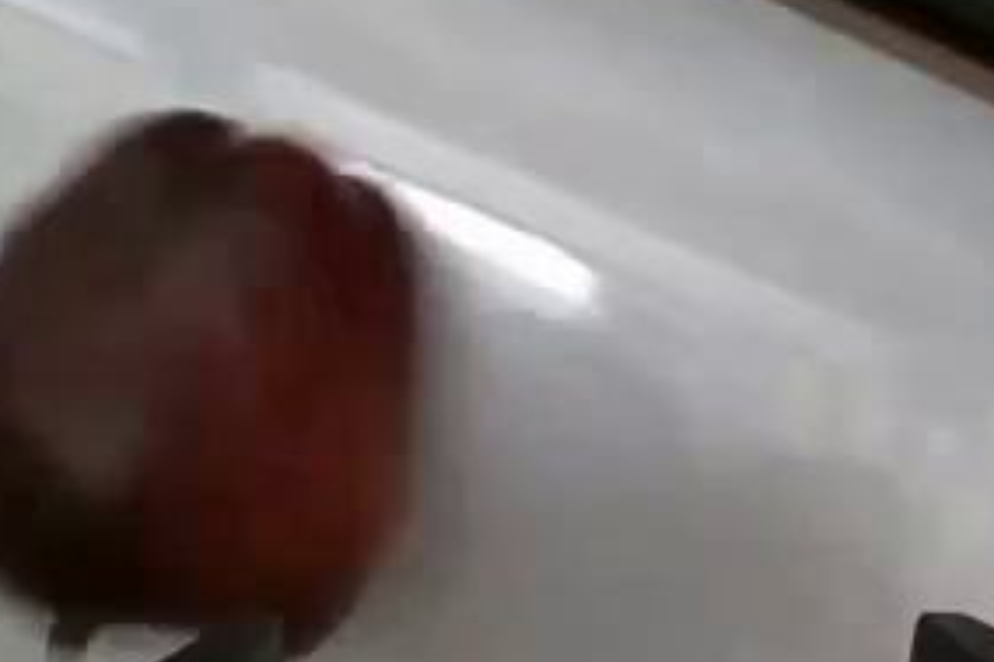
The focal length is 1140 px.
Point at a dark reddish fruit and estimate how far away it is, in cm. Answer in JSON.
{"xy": [173, 387], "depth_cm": 13.4}
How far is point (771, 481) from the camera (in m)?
0.193
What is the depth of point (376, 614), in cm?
20.1
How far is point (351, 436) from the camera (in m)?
0.148
